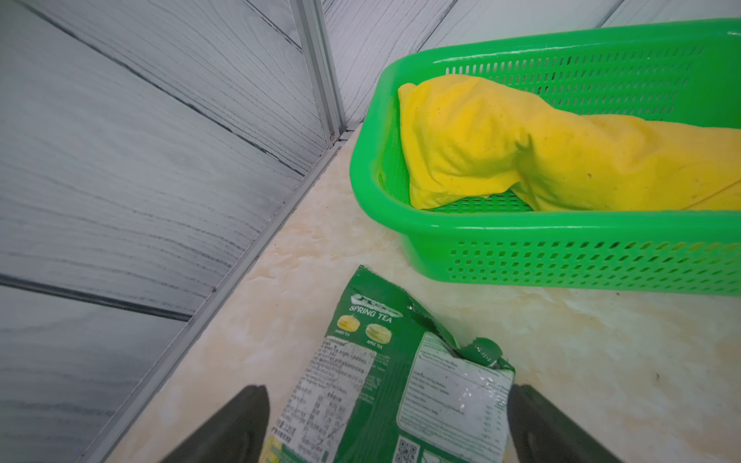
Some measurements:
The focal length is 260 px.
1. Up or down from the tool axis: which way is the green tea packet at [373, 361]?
down
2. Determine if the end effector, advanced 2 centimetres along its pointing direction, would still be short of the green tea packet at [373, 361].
yep
